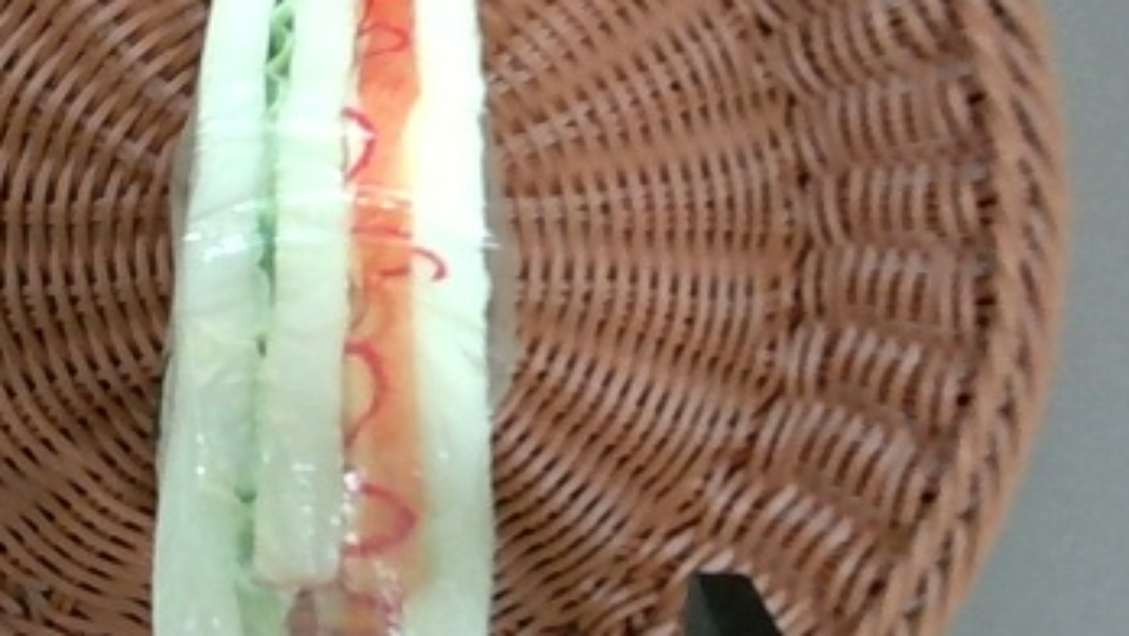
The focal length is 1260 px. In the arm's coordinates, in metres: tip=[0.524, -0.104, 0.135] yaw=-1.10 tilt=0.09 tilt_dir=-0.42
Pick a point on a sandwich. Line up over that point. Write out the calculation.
Sandwich: at (335, 329)
Spot straight below the gripper: (324, 557)
Error right in the picture ≈ 0.002 m
Error up in the picture ≈ 0.027 m
Picture right, in the arm's axes = (cos(yaw), sin(yaw)) = (cos(-1.10), sin(-1.10)) = (0.454, -0.891)
Picture up, in the arm's axes = (-sin(yaw), cos(yaw)) = (0.891, 0.454)
Move = error right * picture right + error up * picture up = 0.002 * (0.454, -0.891) + 0.027 * (0.891, 0.454) = (0.025, 0.010) m
New position = tip + move = (0.524, -0.104) + (0.025, 0.010) = (0.549, -0.094) m
Distance to move = sqrt(0.025^2 + 0.010^2) = 0.027 m
Lined up before the move (within 0.02 m)? 0.027 >= 0.02, so no
